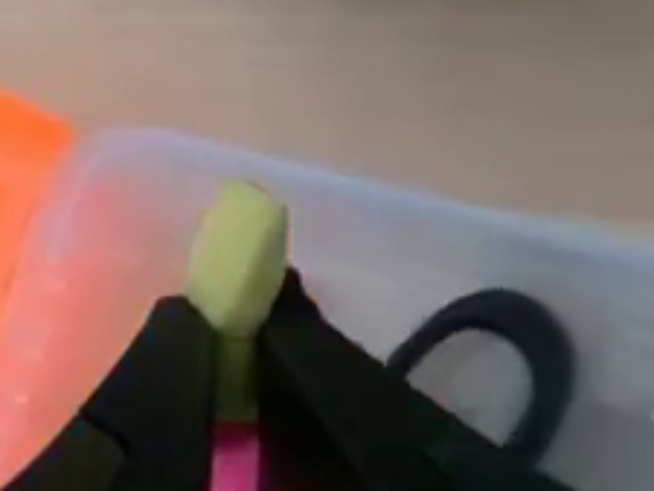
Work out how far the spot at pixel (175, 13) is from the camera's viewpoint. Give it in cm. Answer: Looks like 21.3 cm.
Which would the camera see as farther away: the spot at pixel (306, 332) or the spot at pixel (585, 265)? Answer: I think the spot at pixel (585, 265).
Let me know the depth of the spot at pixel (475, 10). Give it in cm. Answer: About 18.2 cm from the camera.
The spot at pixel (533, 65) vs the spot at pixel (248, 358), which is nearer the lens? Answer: the spot at pixel (248, 358)
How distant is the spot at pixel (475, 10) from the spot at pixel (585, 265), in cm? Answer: Around 5.3 cm.
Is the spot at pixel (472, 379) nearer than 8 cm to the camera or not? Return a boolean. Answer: false
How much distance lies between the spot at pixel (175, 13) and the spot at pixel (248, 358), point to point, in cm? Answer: Around 13.7 cm.
